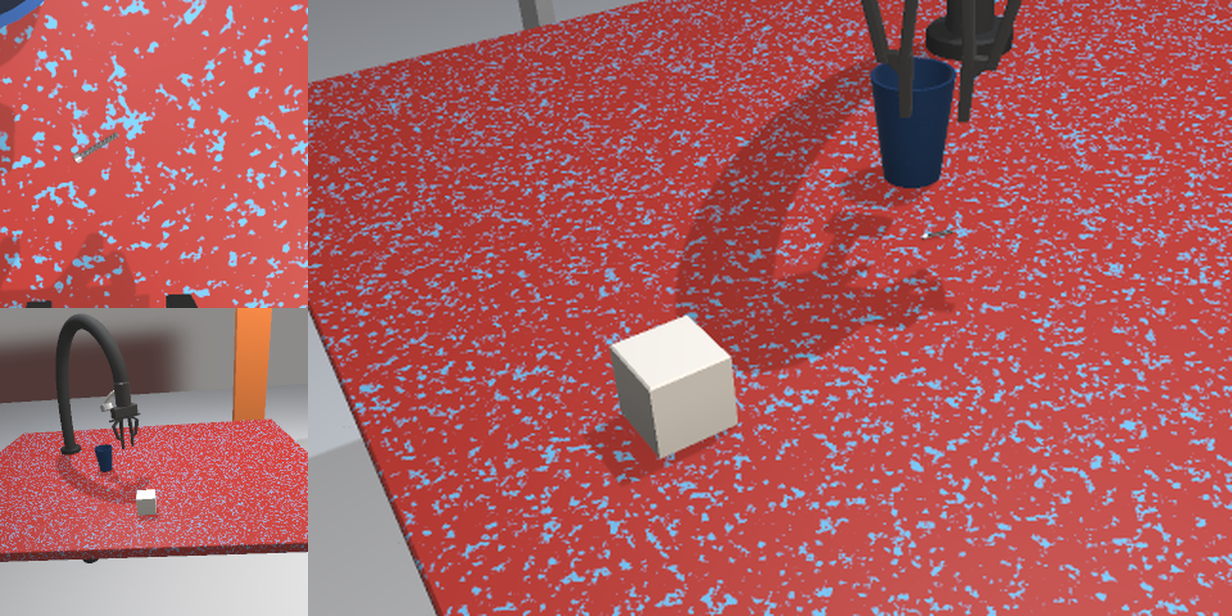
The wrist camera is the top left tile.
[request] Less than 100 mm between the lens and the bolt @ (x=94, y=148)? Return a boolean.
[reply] false
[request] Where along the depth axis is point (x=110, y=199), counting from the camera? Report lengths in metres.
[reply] 0.249 m
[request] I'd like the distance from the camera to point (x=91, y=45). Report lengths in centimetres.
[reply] 22.3 cm
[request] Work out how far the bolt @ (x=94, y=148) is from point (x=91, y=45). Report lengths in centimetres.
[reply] 4.7 cm
